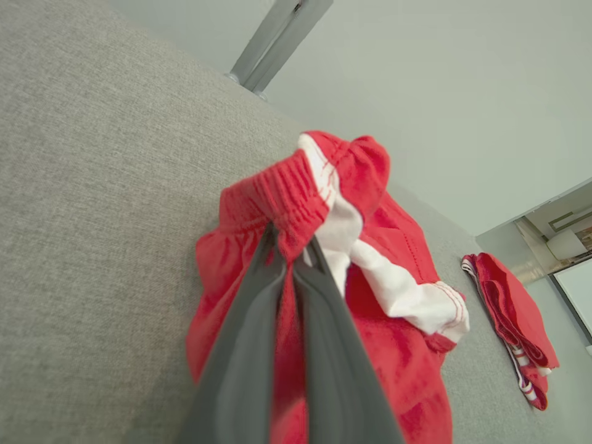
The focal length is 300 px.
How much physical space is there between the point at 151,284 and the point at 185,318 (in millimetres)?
21

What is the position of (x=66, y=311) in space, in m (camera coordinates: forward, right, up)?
(0.102, -0.082, -0.032)

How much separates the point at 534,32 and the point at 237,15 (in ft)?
1.843

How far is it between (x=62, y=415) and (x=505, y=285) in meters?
0.451

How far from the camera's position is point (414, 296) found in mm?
172

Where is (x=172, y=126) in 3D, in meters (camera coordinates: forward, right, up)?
(0.185, -0.078, 0.061)

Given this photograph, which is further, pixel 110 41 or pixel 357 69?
pixel 357 69

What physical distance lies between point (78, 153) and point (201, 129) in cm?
8.5

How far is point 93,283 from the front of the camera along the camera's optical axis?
0.112m

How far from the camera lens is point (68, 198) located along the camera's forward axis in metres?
0.120

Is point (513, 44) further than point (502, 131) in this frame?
No

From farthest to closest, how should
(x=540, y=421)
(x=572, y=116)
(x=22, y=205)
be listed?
(x=572, y=116) → (x=540, y=421) → (x=22, y=205)

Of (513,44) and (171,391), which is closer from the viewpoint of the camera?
(171,391)

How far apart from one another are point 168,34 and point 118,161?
0.474 m

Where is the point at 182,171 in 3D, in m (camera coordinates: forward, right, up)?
(0.170, -0.066, 0.030)

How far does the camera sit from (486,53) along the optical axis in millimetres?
588

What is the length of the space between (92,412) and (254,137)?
20.2 cm

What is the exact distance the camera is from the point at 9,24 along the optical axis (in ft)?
0.473

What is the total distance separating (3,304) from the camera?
9.1 cm

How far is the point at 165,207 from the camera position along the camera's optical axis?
0.494 ft

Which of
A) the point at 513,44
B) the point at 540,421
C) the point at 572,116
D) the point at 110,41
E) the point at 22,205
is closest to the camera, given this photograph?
the point at 22,205

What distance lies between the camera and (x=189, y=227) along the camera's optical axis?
153 millimetres

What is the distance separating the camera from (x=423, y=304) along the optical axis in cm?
17.5
